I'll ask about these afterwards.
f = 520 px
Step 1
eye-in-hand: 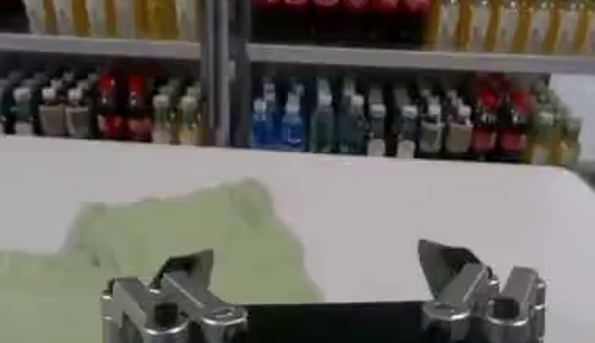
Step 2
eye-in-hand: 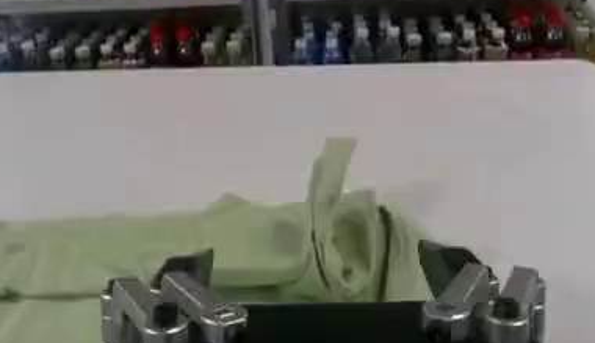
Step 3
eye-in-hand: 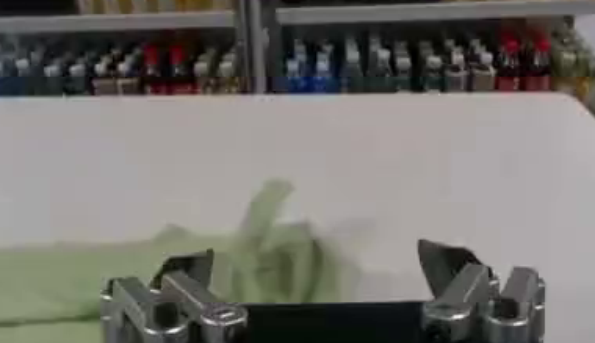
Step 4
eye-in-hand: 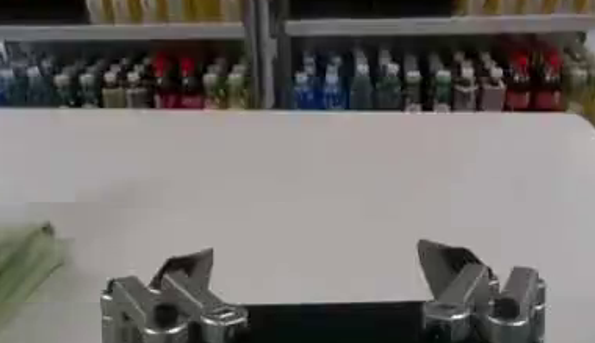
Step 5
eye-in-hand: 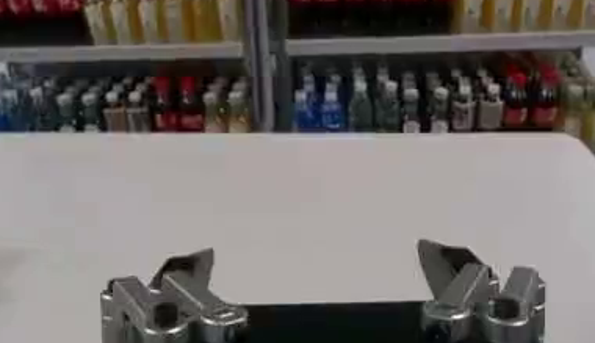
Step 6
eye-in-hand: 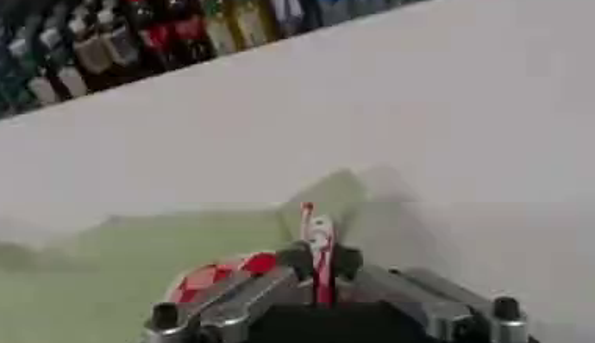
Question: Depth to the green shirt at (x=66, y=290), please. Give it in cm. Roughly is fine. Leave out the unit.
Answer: 26

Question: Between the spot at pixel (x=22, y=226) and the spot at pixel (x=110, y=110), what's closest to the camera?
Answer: spot at pixel (x=22, y=226)

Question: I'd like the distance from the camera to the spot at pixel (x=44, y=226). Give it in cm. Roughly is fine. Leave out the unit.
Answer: 30

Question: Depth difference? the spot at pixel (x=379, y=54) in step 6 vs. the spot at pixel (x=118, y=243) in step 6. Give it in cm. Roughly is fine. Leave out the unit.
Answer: 5

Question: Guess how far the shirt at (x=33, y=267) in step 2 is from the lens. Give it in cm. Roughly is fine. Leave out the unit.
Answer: 36

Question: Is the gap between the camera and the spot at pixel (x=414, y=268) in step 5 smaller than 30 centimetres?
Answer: No

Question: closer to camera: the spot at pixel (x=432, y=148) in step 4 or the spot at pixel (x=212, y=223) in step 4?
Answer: spot at pixel (x=212, y=223) in step 4

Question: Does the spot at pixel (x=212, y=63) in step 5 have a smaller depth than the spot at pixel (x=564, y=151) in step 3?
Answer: No

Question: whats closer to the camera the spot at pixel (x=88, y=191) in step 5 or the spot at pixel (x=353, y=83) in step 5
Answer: spot at pixel (x=88, y=191) in step 5

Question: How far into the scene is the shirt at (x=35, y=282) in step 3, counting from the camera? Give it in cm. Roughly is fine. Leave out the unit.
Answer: 39

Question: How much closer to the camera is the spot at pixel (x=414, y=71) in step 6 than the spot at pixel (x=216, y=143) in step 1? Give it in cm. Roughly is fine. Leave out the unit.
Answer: 99

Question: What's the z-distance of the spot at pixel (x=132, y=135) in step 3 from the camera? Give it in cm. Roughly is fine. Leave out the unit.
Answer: 60

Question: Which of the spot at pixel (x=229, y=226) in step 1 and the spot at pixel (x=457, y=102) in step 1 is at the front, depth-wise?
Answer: spot at pixel (x=229, y=226) in step 1

